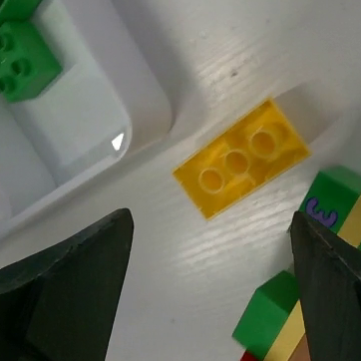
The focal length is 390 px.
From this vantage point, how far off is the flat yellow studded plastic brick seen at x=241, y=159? 18.2 centimetres
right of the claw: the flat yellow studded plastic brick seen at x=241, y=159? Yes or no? Yes
